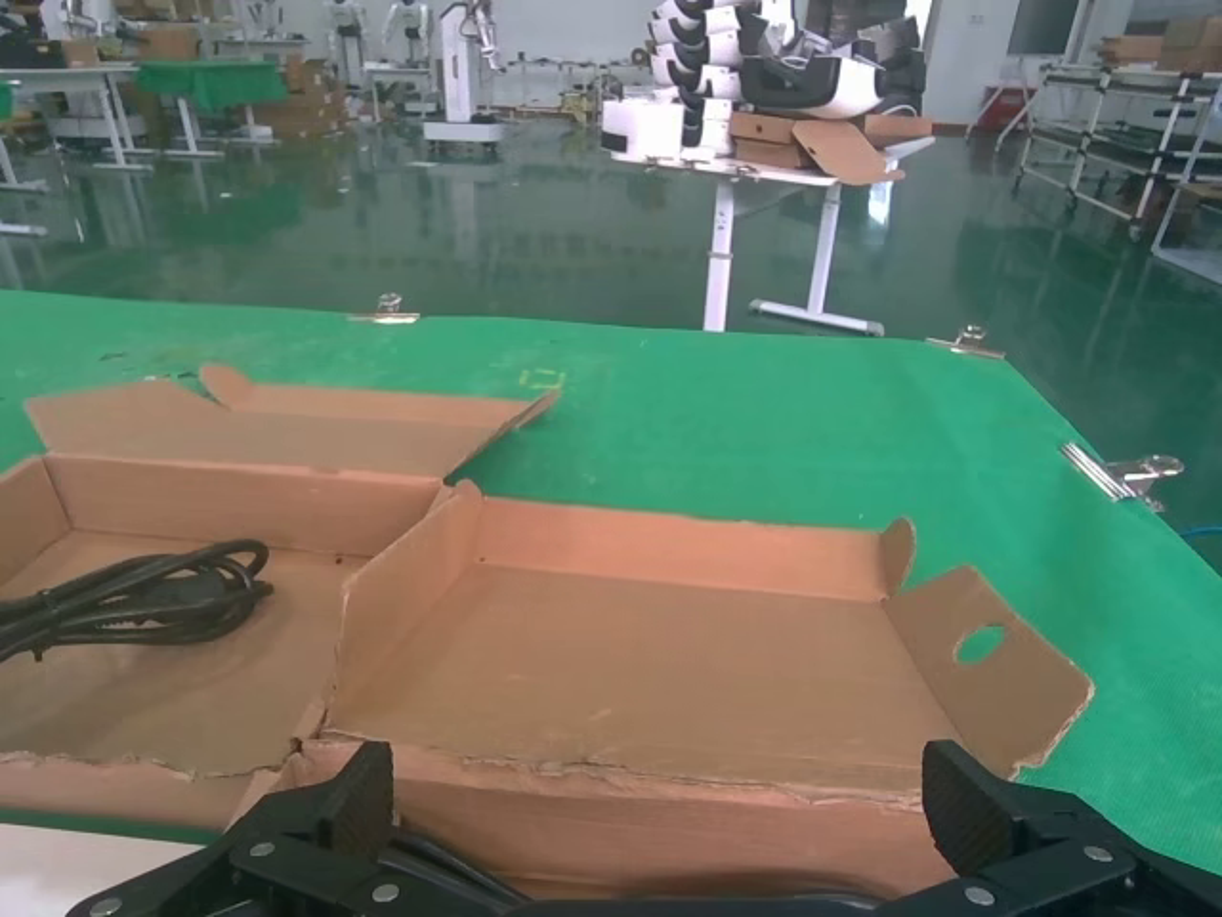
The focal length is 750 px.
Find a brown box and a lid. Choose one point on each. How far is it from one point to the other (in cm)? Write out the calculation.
Brown box: at (621, 702), depth ≈ 31.5 cm
Lid: at (146, 421), depth ≈ 48.9 cm
Difference in the image plane ≈ 33.7 cm
Depth difference = 48.9 - 31.5 = 17.4 cm
Straight-line distance = sqrt(difference in the image plane^2 + depth difference^2) = sqrt(33.7^2 + 17.4^2) = 37.9 cm
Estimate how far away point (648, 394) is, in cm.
61.2
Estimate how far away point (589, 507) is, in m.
0.428
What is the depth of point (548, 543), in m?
0.422
